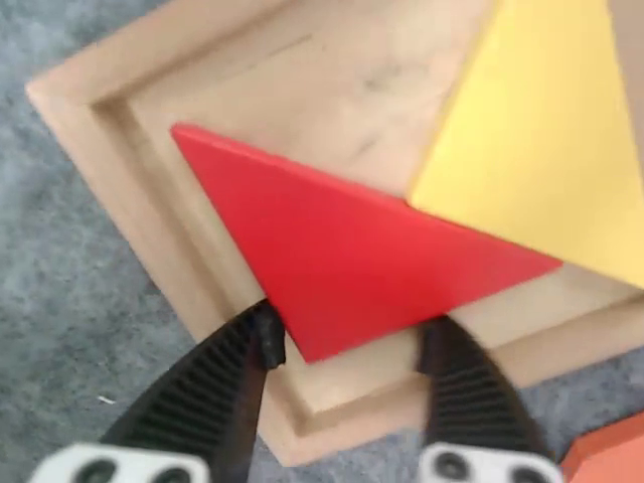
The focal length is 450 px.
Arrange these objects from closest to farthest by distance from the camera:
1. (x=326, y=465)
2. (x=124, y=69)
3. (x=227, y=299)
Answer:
(x=124, y=69) → (x=227, y=299) → (x=326, y=465)

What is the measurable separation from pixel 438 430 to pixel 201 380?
47 mm

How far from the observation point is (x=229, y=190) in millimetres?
105

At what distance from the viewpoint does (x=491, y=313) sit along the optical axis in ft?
0.40

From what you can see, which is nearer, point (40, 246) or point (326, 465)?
point (40, 246)

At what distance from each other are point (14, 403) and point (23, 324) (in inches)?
1.13

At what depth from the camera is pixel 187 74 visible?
0.330ft

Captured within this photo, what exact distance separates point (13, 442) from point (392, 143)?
0.15 metres

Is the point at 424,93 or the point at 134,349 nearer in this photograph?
the point at 424,93

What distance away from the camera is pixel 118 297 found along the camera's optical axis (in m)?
0.12

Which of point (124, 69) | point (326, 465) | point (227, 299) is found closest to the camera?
point (124, 69)

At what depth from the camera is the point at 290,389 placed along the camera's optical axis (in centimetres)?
13.3

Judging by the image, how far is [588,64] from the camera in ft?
0.32

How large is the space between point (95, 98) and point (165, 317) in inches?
2.27

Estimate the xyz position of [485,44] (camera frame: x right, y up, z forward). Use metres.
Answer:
(0.032, 0.041, 0.095)

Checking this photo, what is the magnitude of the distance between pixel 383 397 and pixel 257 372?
0.148 ft

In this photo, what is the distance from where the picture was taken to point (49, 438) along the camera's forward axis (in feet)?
0.46

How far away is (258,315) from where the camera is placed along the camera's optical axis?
0.11 metres

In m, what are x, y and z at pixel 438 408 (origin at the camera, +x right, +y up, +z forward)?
(0.020, -0.032, 0.087)

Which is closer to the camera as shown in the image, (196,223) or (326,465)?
(196,223)

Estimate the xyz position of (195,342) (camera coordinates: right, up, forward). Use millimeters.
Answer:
(-38, -28, 127)

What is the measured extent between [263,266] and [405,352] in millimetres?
48

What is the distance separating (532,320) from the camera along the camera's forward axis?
4.89 inches
